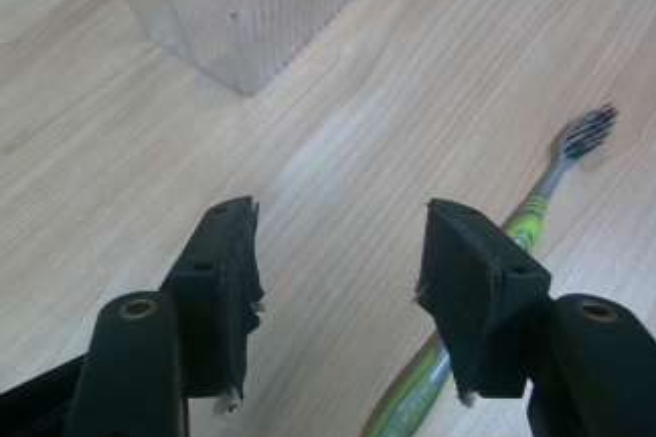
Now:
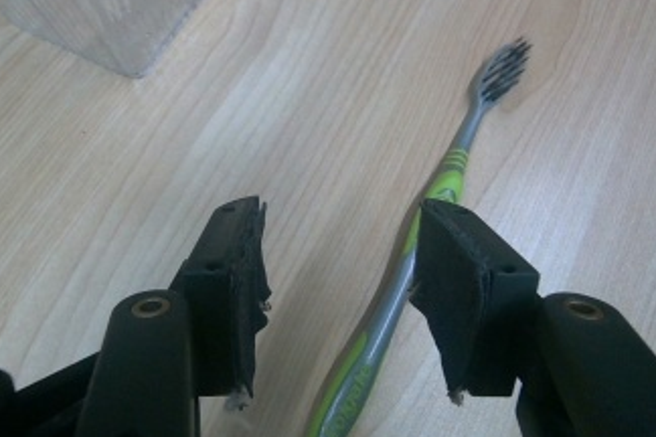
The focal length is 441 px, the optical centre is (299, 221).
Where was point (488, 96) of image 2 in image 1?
[571, 153]
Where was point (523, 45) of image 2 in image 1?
[610, 111]
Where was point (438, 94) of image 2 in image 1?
[521, 146]
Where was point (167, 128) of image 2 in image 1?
[269, 142]
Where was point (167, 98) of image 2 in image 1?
[272, 116]
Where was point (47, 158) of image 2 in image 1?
[162, 153]
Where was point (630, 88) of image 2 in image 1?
out of view
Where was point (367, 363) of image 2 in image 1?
[432, 378]
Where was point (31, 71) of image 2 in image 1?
[159, 79]
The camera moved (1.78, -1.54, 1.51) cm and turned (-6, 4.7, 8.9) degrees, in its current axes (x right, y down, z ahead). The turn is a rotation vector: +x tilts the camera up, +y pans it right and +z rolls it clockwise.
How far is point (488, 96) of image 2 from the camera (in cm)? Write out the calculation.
Match in image 1: (571, 153)
Lens distortion: small
Corrected for the turn = (571, 153) rotated by (6, -4.7, -8.9) degrees = (513, 71)
Parallax in x = 513 - 488 = 25 px
Pixels from centre = 513 - 299 = 214 px
Depth = (focal length * move right - pixels from centre * move ahead) / parallax = (441 * 1.78 - 214 * 1.51) / 25 = (784.98 - 323.14) / 25 = 461.84 / 25 = 18.5 cm
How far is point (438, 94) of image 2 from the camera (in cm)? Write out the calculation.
Match in image 1: (521, 146)
Lens distortion: small
Corrected for the turn = (521, 146) rotated by (6, -4.7, -8.9) degrees = (465, 70)
Parallax in x = 465 - 438 = 27 px
Pixels from centre = 465 - 299 = 166 px
Depth = (focal length * move right - pixels from centre * move ahead) / parallax = (441 * 1.78 - 166 * 1.51) / 27 = (784.98 - 250.66) / 27 = 534.32 / 27 = 19.8 cm
